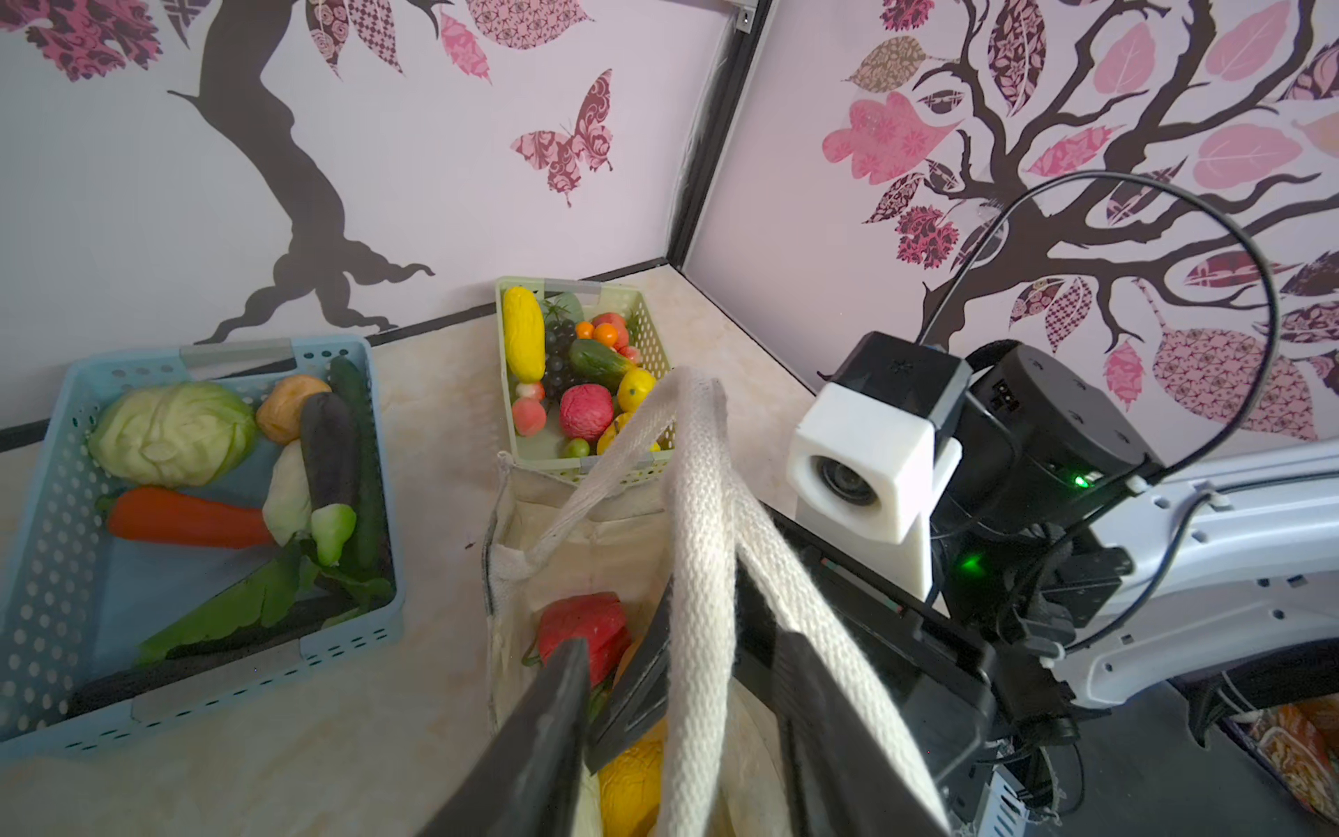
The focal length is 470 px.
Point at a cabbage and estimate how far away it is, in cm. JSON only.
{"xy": [169, 437], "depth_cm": 37.5}
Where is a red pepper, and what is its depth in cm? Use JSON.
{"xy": [593, 617], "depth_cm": 38.4}
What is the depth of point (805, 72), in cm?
71.0
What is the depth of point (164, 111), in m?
0.387
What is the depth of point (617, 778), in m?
0.334
